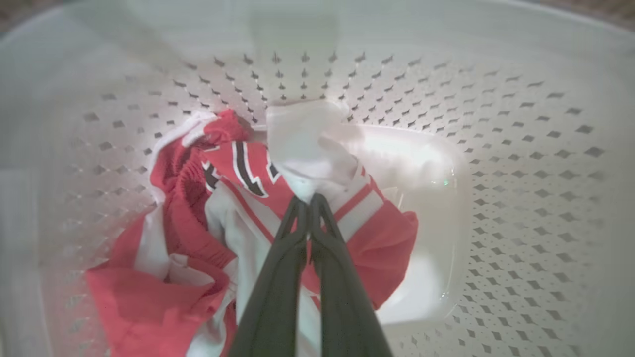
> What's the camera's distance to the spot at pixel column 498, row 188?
16.8 centimeters
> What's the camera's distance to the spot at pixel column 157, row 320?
12.9 centimeters
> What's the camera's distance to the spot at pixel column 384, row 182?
20.8 centimeters
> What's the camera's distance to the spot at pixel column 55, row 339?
11.4 centimeters
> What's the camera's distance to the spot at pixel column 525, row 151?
13.8 centimeters
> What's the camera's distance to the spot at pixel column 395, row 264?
11.9 centimeters
